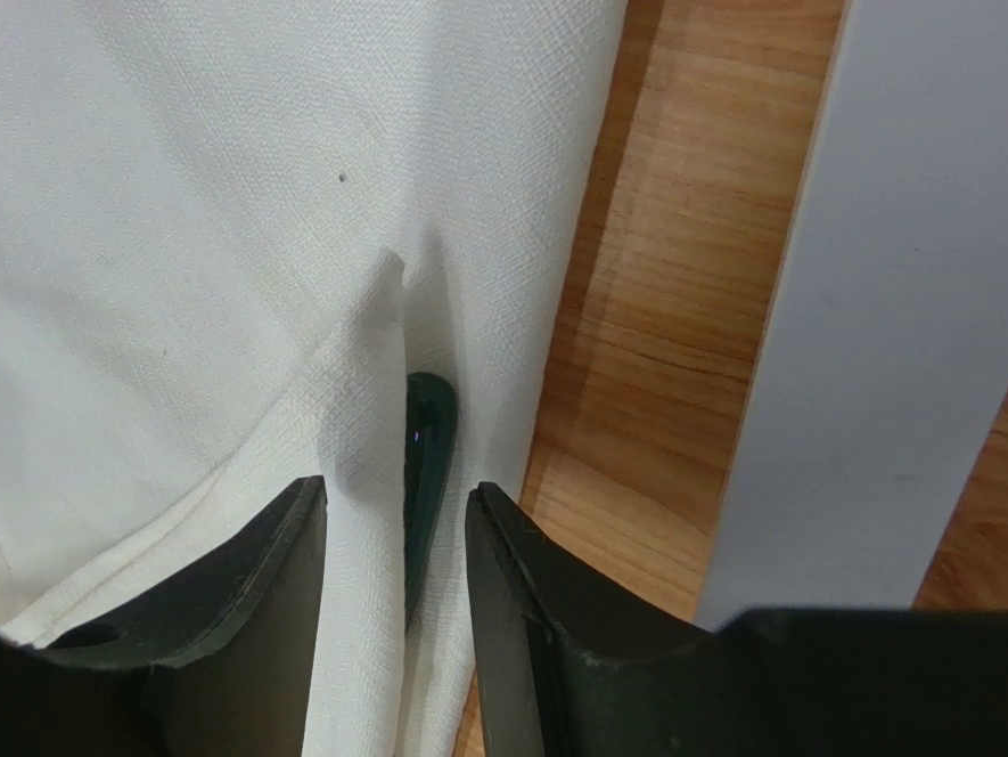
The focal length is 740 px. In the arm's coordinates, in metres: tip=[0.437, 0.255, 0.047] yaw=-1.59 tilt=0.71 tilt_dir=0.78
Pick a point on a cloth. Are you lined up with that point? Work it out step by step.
Cloth: pixel (209, 212)
Spot straight below the gripper: (438, 455)
Error right in the image ≈ -0.070 m
Error up in the image ≈ 0.048 m
Image right, in the arm's axes = (cos(yaw), sin(yaw)) = (cos(-1.59), sin(-1.59)) = (-0.019, -1.000)
Image up, in the arm's axes = (-sin(yaw), cos(yaw)) = (1.000, -0.019)
Move = error right · image right + error up · image up = -0.070 · (-0.019, -1.000) + 0.048 · (1.000, -0.019) = (0.049, 0.069) m
Target = tip + move = (0.437, 0.255) + (0.049, 0.069) = (0.486, 0.324) m
Length of the move = √(0.049² + 0.069²) = 0.085 m
Lined up (within 0.02 m)? 0.085 ≥ 0.02, so no
